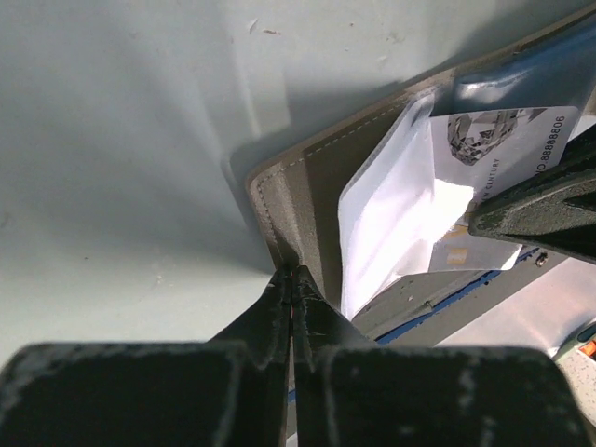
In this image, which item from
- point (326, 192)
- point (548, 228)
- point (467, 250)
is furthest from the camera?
point (467, 250)

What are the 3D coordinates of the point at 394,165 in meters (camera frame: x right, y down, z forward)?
(0.031, -0.019, 0.131)

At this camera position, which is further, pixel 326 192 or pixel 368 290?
pixel 368 290

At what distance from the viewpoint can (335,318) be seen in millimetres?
94

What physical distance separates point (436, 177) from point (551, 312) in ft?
1.367

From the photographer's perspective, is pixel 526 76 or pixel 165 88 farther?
pixel 526 76

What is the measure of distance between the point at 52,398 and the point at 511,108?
152mm

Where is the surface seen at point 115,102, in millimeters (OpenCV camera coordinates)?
(-39, -26, 85)

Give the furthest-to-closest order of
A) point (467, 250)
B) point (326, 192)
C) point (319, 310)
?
point (467, 250) > point (326, 192) > point (319, 310)

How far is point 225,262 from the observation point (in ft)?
0.438

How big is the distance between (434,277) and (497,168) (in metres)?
0.091

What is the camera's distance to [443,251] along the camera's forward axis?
17.8cm

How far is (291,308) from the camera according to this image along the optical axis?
0.103 metres

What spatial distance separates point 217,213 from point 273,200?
18 mm

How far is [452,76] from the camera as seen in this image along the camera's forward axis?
0.131 m

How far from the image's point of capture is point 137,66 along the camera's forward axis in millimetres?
83

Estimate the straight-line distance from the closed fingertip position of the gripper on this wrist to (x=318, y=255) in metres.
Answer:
0.012

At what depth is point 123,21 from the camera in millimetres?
76

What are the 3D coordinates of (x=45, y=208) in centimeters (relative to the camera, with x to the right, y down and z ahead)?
(-5.8, -0.4, 9.1)

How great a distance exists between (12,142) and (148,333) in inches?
3.10

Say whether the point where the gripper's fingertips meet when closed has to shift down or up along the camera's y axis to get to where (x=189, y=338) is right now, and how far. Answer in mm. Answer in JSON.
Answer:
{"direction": "down", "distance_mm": 24}

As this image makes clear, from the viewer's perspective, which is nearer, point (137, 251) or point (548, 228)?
point (137, 251)

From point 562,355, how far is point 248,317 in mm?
800

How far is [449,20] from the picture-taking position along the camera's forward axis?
11.7 cm

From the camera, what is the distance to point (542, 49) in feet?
0.445

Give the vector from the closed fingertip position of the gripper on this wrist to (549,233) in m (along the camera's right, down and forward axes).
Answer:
(0.102, -0.015, 0.008)

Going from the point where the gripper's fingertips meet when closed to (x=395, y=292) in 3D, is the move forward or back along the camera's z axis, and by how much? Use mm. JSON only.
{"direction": "forward", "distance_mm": 62}
